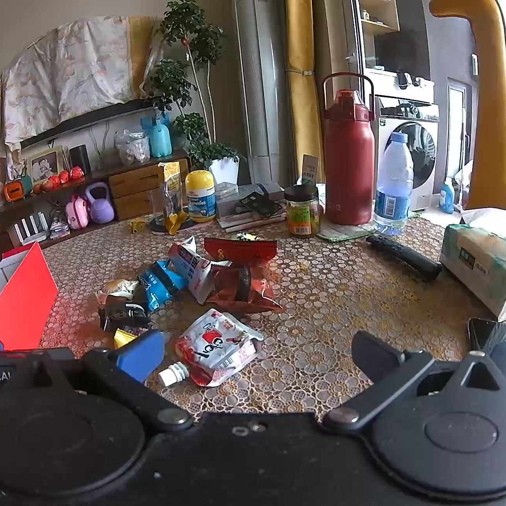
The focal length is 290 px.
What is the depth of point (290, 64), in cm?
132.3
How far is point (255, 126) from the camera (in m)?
1.586
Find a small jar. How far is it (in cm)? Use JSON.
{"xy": [303, 197], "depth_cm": 48.0}
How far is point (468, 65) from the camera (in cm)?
144.9
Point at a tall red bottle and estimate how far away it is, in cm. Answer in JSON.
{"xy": [348, 139], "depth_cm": 46.9}
